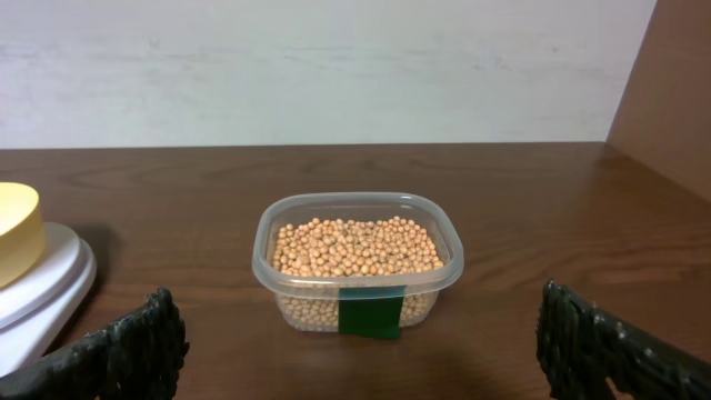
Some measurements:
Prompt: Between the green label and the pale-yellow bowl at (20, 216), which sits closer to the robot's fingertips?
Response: green label

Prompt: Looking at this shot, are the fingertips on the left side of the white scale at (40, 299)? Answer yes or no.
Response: No

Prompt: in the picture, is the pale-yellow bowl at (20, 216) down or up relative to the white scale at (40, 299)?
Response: up

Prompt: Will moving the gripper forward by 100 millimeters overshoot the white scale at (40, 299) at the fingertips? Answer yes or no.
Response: No

